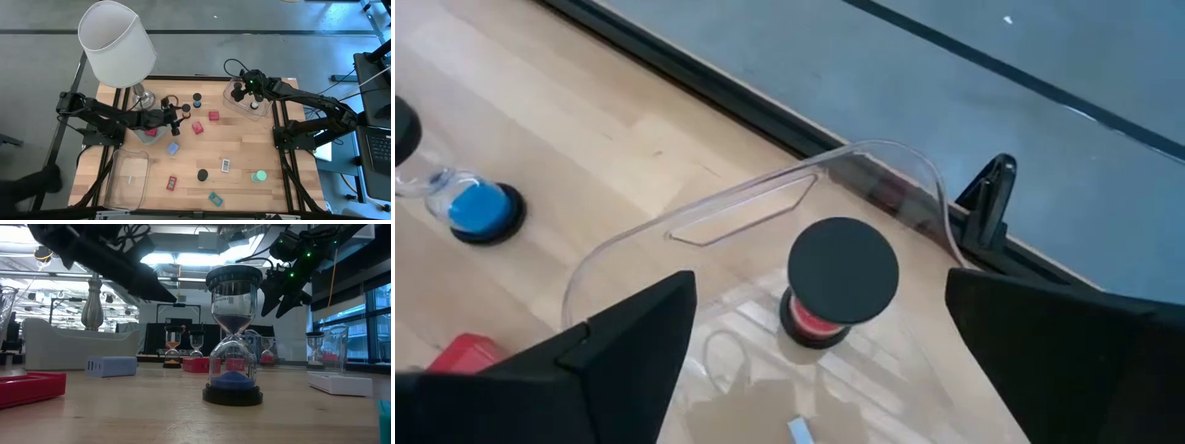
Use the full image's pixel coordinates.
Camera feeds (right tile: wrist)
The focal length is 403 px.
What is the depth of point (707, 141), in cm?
30.9
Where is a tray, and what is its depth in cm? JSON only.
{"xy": [642, 247], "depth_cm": 27.2}
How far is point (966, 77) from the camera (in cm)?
148.2
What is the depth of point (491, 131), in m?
0.304
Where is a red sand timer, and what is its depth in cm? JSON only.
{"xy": [835, 286], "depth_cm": 16.3}
